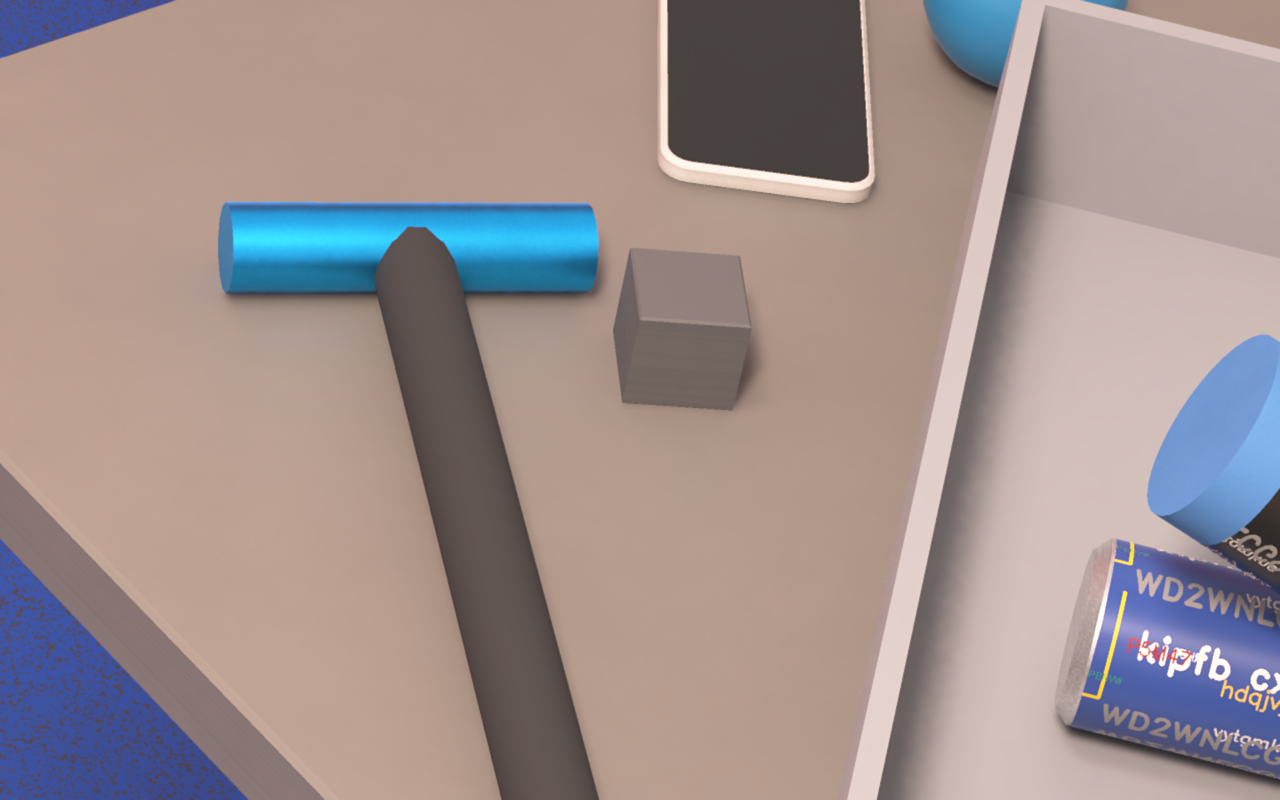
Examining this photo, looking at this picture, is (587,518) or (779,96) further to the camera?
(779,96)

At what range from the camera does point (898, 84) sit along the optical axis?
1526 mm

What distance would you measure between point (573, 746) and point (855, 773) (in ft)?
0.316

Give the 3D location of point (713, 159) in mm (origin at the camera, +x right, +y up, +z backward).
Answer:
(23, 75, -1465)

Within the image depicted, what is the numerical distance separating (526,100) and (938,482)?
28.0 centimetres

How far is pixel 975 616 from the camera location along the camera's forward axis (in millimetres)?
1330

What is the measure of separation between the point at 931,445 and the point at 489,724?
0.466ft

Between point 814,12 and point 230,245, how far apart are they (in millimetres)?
251

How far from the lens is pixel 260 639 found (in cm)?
127.9

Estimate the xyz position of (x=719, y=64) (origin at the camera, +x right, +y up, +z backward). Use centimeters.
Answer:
(2.5, 10.7, -150.4)

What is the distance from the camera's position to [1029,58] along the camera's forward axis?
4.650 feet

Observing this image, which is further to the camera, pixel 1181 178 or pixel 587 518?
pixel 1181 178

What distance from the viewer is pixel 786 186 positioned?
4.809 ft

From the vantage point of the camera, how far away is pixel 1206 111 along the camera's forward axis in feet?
4.770

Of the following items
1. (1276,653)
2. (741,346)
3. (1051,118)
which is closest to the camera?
(1276,653)

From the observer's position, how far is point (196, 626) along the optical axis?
127.9 cm

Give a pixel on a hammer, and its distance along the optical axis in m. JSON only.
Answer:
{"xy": [453, 423], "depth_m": 1.323}

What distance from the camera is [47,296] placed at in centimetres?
137.4
